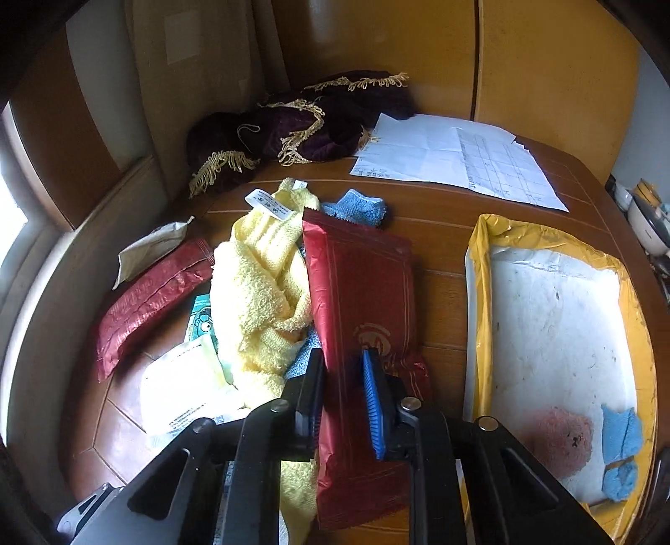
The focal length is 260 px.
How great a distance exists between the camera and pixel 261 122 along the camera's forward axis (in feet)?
1.07

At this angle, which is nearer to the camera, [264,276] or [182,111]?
[264,276]

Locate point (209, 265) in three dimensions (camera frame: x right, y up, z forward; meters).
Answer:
(-0.123, 0.021, 0.217)

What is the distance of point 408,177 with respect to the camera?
28.3 cm

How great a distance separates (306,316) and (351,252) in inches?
1.70

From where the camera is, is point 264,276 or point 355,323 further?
point 264,276

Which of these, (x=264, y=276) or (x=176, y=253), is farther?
(x=176, y=253)

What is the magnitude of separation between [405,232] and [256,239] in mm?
136

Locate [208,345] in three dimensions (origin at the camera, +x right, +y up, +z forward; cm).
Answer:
(-9.2, -3.9, 15.8)

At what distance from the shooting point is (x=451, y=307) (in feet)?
0.60

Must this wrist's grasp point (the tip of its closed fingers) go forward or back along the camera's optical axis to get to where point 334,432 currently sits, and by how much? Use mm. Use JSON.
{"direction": "back", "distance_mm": 32}

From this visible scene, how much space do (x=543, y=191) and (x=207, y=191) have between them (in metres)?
0.48

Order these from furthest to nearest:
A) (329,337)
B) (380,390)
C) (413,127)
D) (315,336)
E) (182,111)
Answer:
1. (413,127)
2. (182,111)
3. (315,336)
4. (329,337)
5. (380,390)

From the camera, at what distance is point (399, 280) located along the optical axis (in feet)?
0.52

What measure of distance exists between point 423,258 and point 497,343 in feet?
0.31

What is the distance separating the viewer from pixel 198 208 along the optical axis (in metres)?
0.30

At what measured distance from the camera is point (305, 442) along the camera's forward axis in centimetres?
6.7

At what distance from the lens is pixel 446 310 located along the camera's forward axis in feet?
0.60

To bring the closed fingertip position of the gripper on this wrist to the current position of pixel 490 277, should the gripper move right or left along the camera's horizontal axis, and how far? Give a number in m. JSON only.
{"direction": "right", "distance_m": 0.086}

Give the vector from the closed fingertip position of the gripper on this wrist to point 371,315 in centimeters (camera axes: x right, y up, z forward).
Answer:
(1.5, 2.3, 0.5)

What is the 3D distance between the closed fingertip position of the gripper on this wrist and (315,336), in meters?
0.03

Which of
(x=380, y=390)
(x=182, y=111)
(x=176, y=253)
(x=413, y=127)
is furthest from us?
(x=413, y=127)

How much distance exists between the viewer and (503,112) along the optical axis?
1.183 feet

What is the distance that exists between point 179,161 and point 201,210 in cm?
10.9

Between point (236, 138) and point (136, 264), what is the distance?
0.22 metres

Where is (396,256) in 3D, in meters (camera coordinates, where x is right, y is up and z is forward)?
(0.035, 0.020, 0.163)

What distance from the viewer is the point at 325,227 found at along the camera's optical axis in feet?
0.45
